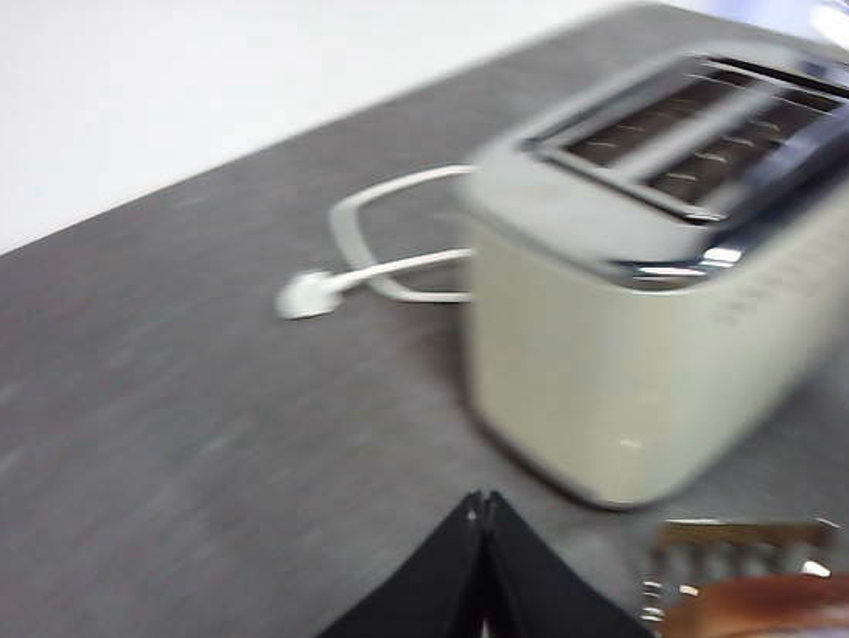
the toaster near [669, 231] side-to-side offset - right by 3 inches
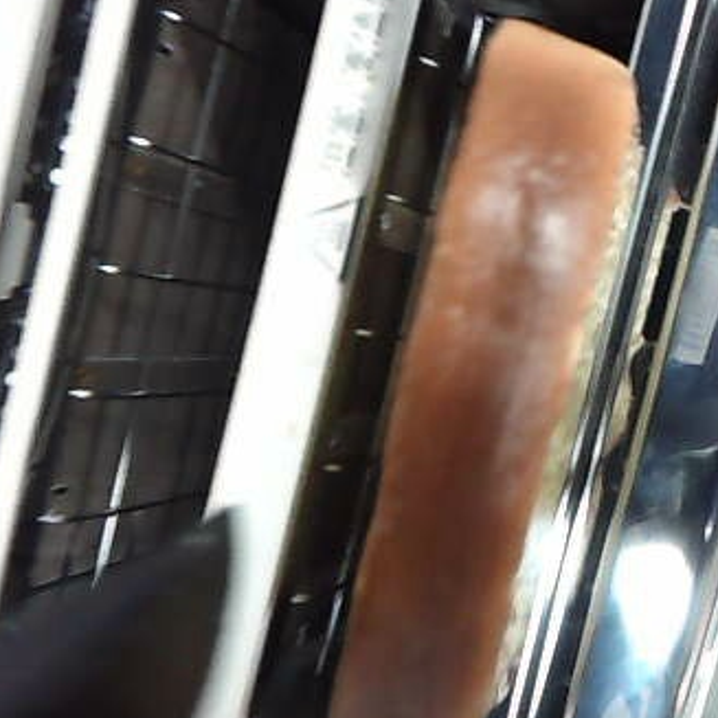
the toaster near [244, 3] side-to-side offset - left by 2 inches
